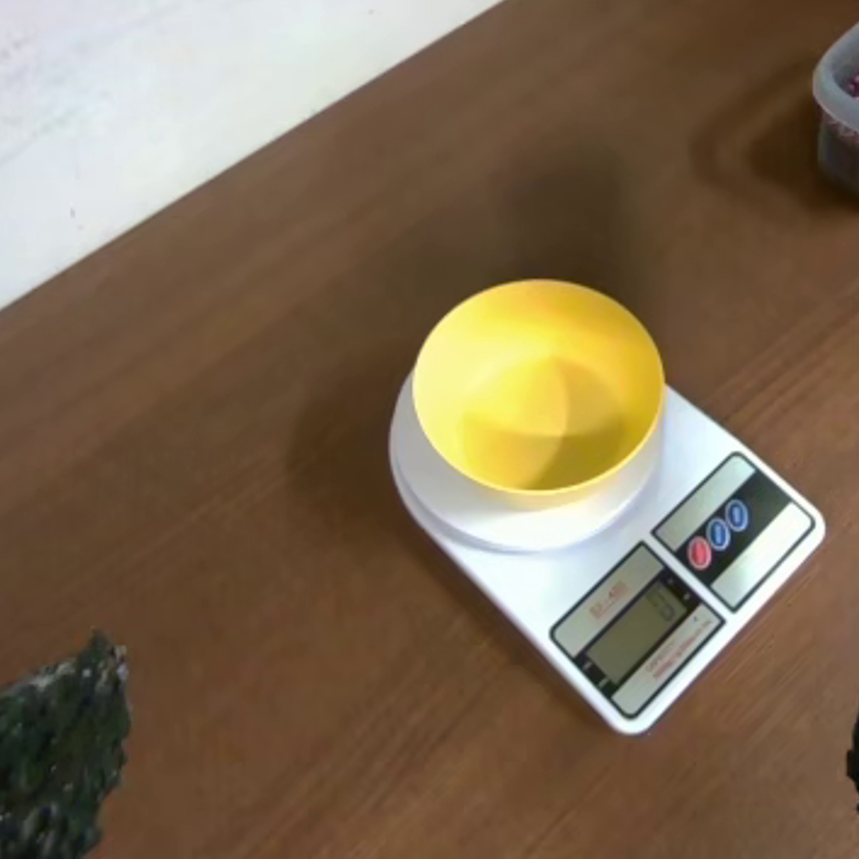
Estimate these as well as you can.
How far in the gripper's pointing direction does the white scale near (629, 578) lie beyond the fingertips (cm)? 24.5 centimetres
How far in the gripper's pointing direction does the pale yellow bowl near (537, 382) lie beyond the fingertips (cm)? 32.1 centimetres
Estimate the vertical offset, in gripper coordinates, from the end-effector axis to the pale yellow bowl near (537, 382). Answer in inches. down by 3.7 inches
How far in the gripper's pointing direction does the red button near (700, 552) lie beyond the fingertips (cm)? 25.6 centimetres
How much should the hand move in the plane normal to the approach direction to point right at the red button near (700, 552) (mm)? right by 98 millimetres, then down by 159 millimetres
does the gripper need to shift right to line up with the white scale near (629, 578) yes
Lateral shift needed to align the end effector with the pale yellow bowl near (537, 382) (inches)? right by 0.7 inches
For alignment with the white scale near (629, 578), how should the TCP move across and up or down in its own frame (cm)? right by 6.2 centimetres, then down by 16.7 centimetres
